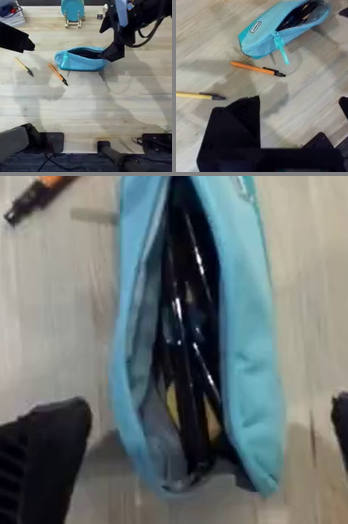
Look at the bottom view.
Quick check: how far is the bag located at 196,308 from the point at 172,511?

Around 13.0 cm, point to point.

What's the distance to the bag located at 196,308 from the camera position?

It's 30.8 cm away.

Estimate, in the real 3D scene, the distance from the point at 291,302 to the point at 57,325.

Close to 15.3 cm.

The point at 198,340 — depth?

Roughly 30.8 cm.

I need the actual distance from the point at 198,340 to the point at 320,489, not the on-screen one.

roughly 12.9 cm

